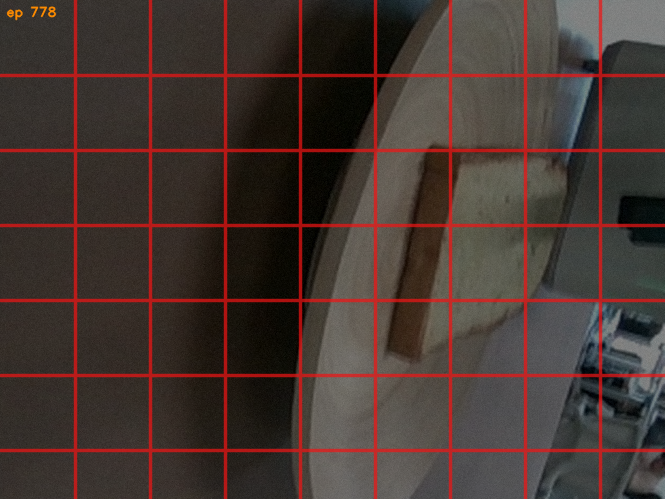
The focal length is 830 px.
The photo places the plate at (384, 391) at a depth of 47 cm.
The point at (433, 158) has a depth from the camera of 42 cm.
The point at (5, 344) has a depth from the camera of 22 cm.
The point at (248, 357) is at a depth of 35 cm.
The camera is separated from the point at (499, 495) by 118 cm.
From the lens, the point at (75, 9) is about 22 cm away.
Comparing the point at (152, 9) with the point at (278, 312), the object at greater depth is the point at (278, 312).
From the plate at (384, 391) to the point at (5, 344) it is 29 cm.
